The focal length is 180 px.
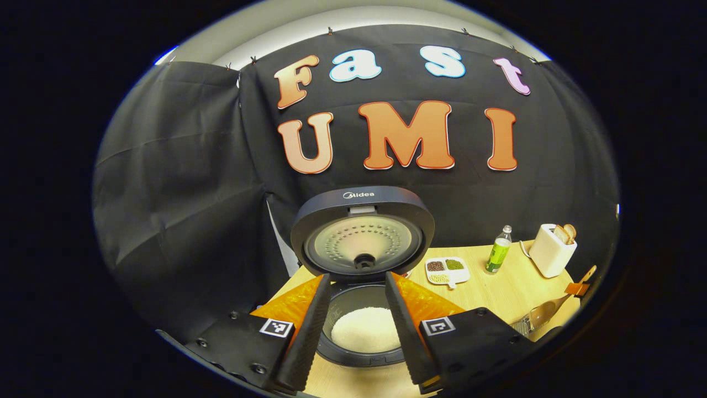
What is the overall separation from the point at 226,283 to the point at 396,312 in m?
0.937

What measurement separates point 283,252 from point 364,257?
3.378 feet

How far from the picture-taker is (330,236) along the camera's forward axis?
280mm

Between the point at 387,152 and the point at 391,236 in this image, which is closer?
the point at 391,236

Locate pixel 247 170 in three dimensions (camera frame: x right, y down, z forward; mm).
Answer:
(-612, -200, 878)

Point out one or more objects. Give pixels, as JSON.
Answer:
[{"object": "rice cooker", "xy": [362, 358]}]

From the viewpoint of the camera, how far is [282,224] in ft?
3.572

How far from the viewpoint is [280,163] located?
950mm

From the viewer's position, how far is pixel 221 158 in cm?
69.3

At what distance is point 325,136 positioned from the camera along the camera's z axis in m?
0.747

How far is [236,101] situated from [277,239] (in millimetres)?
1095

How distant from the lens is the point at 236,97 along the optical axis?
2.469ft

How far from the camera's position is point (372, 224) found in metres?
0.261

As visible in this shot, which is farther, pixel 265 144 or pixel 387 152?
pixel 265 144

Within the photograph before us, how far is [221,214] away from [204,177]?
216 millimetres

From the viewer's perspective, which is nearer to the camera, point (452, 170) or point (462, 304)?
point (462, 304)

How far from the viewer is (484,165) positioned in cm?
53.3

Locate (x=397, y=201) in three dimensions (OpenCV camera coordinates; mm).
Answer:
(53, 1, 207)
